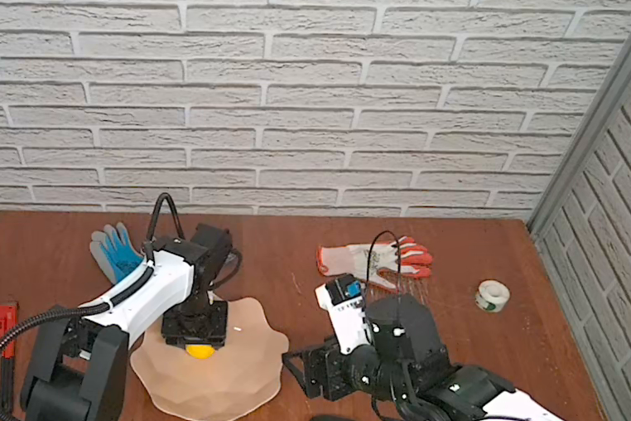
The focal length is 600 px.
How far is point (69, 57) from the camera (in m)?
1.00
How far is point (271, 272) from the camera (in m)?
1.17
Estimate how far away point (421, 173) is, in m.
1.21
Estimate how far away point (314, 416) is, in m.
0.96
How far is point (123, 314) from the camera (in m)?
0.64
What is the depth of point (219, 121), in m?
1.10
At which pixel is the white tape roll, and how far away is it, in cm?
(491, 294), 110.1 cm
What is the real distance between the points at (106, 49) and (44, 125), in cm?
20.4
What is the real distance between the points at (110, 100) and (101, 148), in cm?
10.8
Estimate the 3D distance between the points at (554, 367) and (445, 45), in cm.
58.0
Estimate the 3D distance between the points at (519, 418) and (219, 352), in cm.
53.5
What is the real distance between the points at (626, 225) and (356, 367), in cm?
63.3
